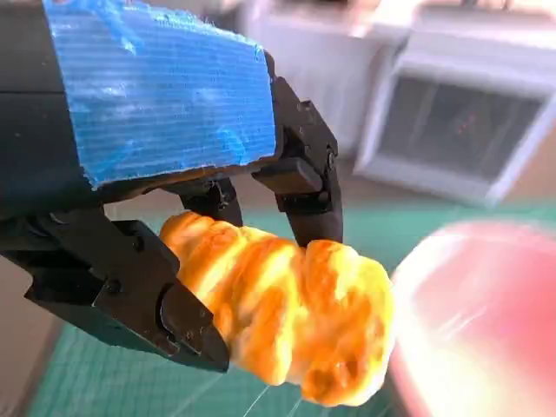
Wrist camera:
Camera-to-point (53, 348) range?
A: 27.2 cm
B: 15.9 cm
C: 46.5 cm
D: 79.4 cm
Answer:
A
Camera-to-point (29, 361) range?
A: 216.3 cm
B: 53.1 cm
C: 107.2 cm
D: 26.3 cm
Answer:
D
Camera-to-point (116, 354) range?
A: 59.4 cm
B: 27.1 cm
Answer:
B
